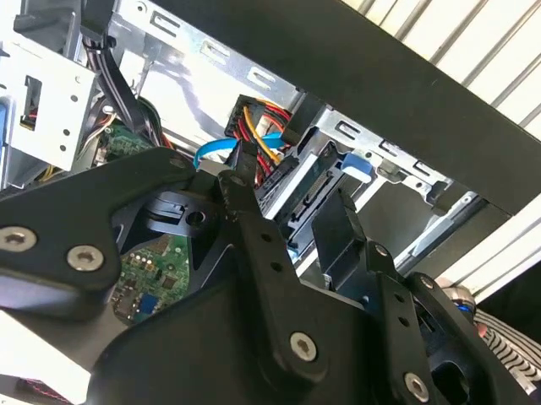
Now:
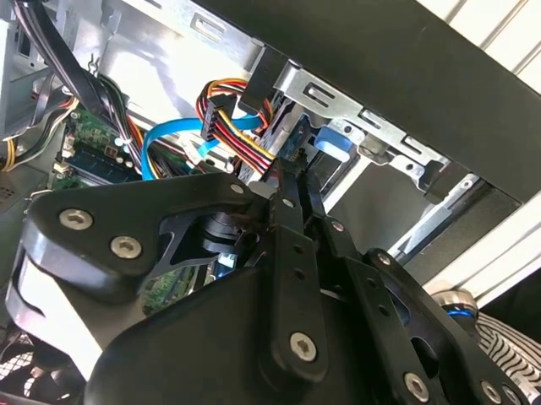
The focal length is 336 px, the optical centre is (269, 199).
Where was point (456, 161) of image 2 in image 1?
[458, 182]
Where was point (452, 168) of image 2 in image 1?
[455, 187]
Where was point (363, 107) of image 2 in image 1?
[383, 139]
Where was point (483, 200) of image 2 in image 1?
[480, 213]
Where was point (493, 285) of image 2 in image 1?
[489, 282]
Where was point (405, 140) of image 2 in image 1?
[416, 165]
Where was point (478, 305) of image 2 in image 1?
[476, 301]
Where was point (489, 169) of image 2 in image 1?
[485, 188]
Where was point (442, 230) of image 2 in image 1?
[446, 238]
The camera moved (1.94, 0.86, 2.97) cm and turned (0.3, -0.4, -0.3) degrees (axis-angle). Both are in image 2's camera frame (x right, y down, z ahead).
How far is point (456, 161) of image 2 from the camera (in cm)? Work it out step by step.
Same point in image 1: (458, 182)
Lens distortion: small
Corrected for the turn = (458, 182) rotated by (-0.3, 0.4, 0.3) degrees = (461, 185)
Shift in y = 185 - 161 = 24 px
Pixels from centre = 185 - 199 = -14 px
Depth = (focal length * move down - pixels from centre * move ahead) / shift = (336 * 0.86 - (-14) * 2.97) / 24 = (288.96 - (-41.58)) / 24 = 330.54 / 24 = 13.8 cm
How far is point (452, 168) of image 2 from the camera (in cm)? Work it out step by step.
Same point in image 1: (455, 187)
Lens distortion: small
Corrected for the turn = (455, 187) rotated by (-0.3, 0.4, 0.3) degrees = (458, 190)
Shift in y = 190 - 168 = 22 px
Pixels from centre = 190 - 199 = -9 px
Depth = (focal length * move down - pixels from centre * move ahead) / shift = (336 * 0.86 - (-9) * 2.97) / 22 = (288.96 - (-26.73)) / 22 = 315.69 / 22 = 14.3 cm
